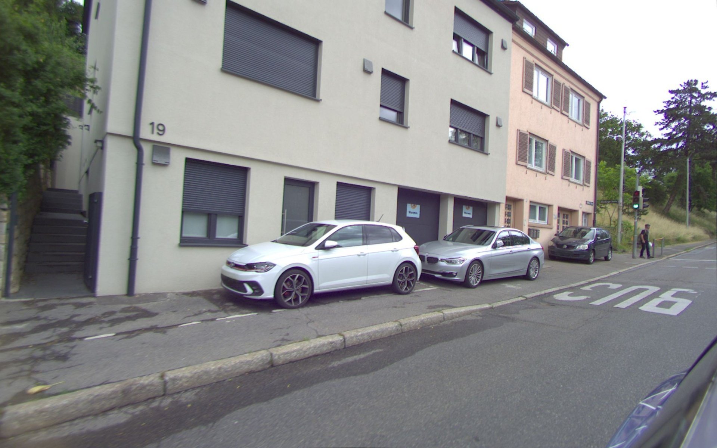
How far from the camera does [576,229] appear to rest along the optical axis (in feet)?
55.0

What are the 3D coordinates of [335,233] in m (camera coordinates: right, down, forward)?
(-0.33, 0.24, 6.71)

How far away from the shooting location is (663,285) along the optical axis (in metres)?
9.95

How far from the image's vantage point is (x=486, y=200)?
531 inches

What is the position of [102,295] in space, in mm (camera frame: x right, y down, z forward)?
(-4164, 1216, 6156)

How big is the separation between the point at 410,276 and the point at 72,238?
7.53m

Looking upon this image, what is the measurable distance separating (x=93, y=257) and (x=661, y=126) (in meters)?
67.1

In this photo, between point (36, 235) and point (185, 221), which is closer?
point (185, 221)

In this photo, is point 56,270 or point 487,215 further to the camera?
point 487,215

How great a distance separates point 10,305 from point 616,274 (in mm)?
15510

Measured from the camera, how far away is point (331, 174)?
8.98m

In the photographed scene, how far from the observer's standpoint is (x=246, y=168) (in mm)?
7691

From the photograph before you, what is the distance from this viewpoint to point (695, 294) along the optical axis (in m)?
8.62

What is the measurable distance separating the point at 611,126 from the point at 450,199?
56.3 meters

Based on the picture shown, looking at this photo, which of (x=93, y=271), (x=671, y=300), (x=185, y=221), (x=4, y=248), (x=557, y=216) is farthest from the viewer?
(x=557, y=216)

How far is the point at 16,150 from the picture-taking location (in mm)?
5520

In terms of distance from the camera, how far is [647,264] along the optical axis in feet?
50.6

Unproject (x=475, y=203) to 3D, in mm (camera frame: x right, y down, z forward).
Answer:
(4554, -573, 13809)

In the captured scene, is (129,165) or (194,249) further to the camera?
(194,249)

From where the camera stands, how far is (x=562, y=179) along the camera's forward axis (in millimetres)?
17261

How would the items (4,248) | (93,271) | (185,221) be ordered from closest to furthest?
(4,248) → (93,271) → (185,221)

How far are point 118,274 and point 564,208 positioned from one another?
18.6 m

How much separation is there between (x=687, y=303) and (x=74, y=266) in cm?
1250
